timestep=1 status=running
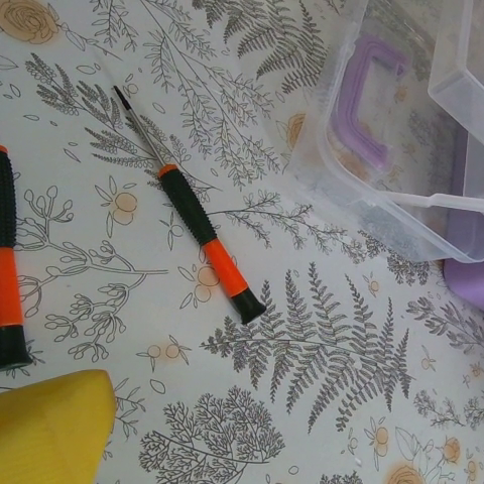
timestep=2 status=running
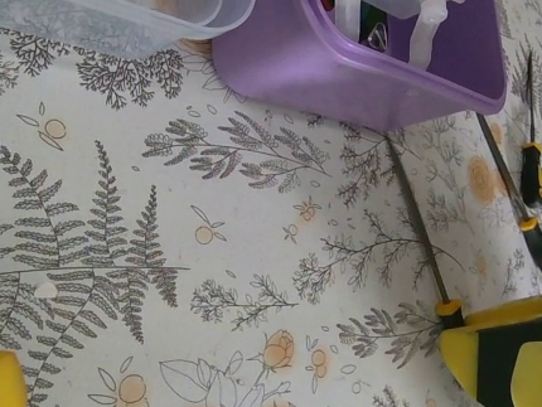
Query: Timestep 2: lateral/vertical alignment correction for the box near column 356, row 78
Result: Right 3.8 cm / up 2.5 cm.
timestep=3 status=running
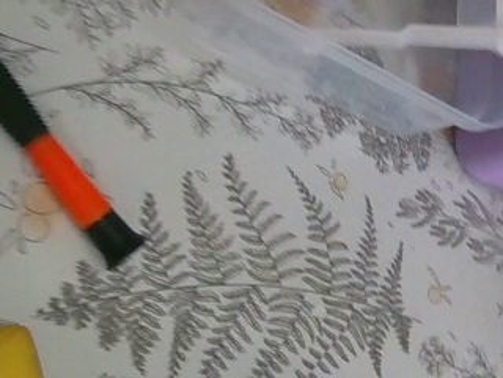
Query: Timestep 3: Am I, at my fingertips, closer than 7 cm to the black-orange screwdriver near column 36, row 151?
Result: No.
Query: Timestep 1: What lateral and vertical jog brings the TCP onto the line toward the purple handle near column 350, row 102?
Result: Right 3.6 cm / up 3.6 cm.
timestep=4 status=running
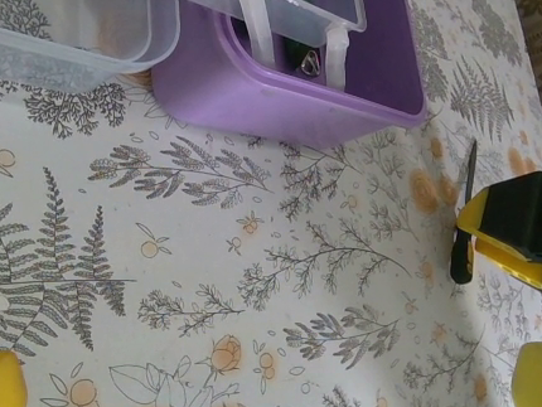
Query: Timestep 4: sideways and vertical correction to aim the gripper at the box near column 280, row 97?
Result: Right 0.7 cm / up 1.3 cm.
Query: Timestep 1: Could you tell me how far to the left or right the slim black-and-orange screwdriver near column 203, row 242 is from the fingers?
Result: Left 5.5 cm.
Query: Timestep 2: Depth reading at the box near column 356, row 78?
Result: Roughly 20.3 cm.
